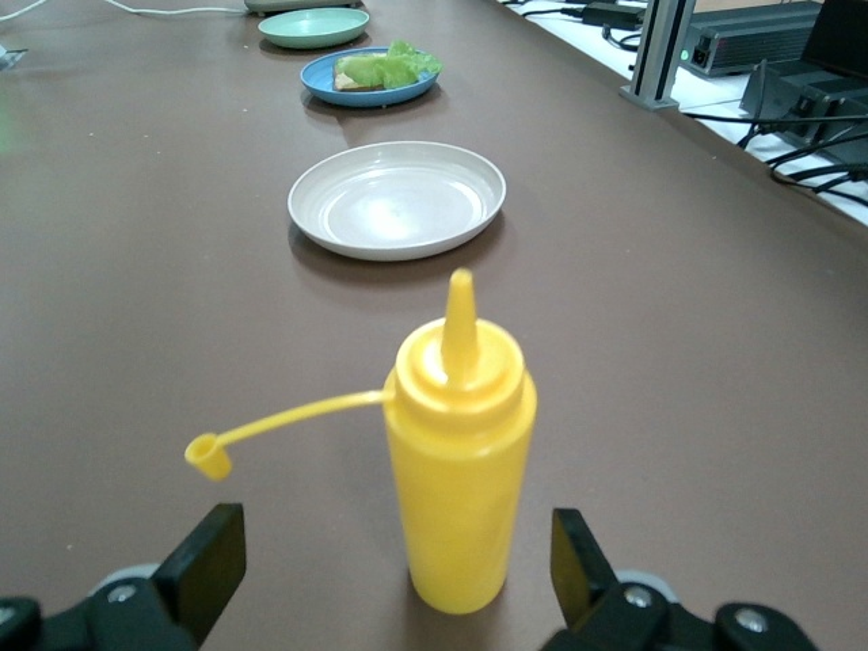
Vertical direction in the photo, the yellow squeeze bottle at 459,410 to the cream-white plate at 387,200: up.
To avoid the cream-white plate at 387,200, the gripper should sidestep right.
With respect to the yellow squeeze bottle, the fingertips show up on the left side of the frame.
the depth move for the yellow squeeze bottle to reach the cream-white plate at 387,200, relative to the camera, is farther
